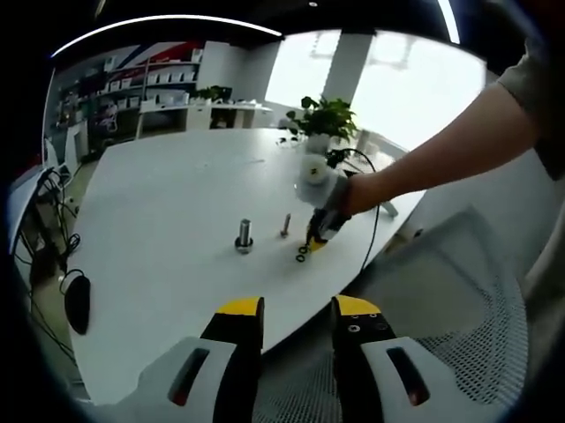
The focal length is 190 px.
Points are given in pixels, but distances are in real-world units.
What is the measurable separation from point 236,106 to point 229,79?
2482 mm

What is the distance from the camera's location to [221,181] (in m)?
0.546

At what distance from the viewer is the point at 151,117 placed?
10.907 feet

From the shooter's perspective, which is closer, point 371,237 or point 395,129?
point 371,237

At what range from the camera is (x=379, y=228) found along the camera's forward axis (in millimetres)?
548

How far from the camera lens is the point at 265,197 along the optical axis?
0.534m

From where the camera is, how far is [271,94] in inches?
147.89

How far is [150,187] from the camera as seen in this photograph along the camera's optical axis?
1.421ft

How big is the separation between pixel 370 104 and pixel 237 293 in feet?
9.581

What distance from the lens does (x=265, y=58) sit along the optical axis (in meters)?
3.513

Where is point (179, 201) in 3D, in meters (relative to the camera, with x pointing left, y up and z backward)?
(0.305, 0.036, -0.423)

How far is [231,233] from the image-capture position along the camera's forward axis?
0.384 meters

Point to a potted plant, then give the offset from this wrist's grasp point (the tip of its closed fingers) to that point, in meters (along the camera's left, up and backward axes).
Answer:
(325, 119), offset (-0.169, 0.596, -0.833)

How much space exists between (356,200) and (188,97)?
360.2 cm

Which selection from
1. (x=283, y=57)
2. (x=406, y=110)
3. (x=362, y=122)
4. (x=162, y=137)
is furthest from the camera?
(x=283, y=57)

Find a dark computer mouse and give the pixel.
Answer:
[78, 304]

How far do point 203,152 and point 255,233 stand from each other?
1.821 feet

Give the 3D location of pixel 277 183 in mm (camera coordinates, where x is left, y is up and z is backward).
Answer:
(62, 106, -624)

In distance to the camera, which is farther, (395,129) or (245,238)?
(395,129)
